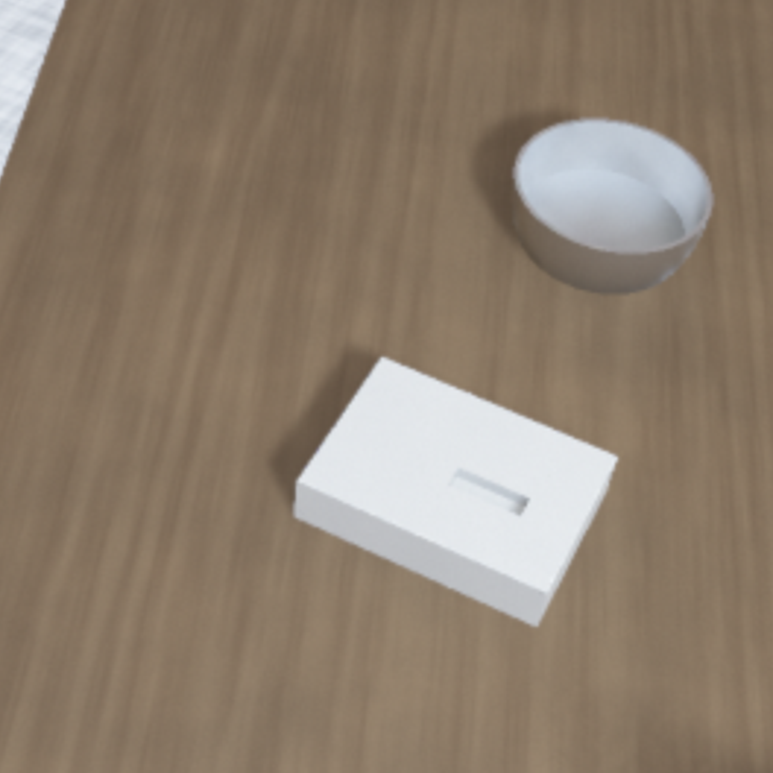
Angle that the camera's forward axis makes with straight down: 42 deg
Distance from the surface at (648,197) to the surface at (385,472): 17.3cm
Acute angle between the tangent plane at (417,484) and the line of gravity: 90 deg
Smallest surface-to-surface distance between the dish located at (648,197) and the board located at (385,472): 7.3cm
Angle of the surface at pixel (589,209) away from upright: 90 deg
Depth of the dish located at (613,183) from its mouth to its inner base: 2.0cm
